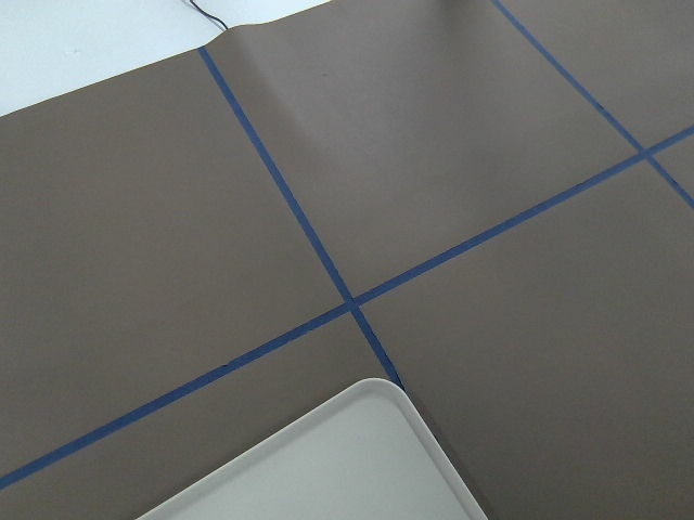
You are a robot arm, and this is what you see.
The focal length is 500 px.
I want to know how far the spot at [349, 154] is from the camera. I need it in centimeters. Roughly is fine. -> 58cm
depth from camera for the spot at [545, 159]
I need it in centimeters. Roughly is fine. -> 59cm
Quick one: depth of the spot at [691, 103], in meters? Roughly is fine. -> 0.63m
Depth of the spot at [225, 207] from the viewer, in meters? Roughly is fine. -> 0.55m
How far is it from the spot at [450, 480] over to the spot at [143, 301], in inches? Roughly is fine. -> 13in
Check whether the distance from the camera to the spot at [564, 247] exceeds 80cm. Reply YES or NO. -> NO
